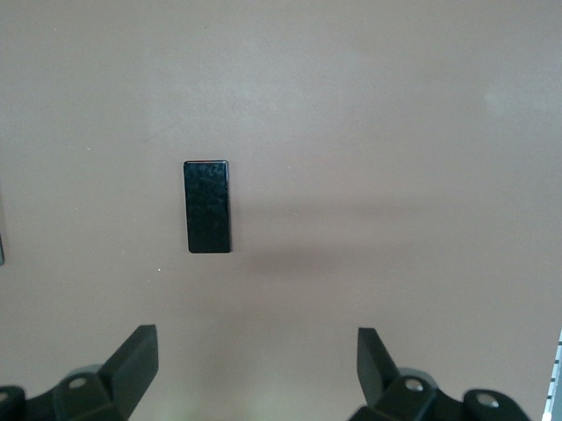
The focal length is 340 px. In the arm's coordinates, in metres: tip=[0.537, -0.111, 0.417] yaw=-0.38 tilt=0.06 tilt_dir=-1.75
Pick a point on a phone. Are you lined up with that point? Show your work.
Phone: at (210, 207)
Spot straight below the gripper: (271, 204)
Offset right in the picture ≈ -0.103 m
Offset up in the picture ≈ -0.003 m
Picture right, in the arm's axes = (cos(yaw), sin(yaw)) = (cos(-0.38), sin(-0.38)) = (0.929, -0.371)
Picture up, in the arm's axes = (-sin(yaw), cos(yaw)) = (0.371, 0.929)
Move = offset right × picture right + offset up × picture up = -0.103 × (0.929, -0.371) + (-0.003) × (0.371, 0.929) = (-0.097, 0.035) m
New position = tip + move = (0.537, -0.111) + (-0.097, 0.035) = (0.440, -0.076) m
Length of the move = √((-0.097)² + 0.035²) = 0.103 m
Lined up (within 0.02 m)? 0.103 ≥ 0.02, so no
